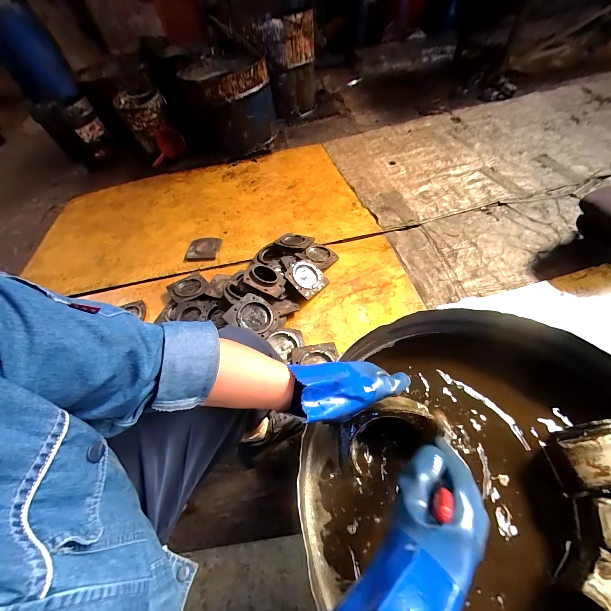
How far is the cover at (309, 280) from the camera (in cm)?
114.1
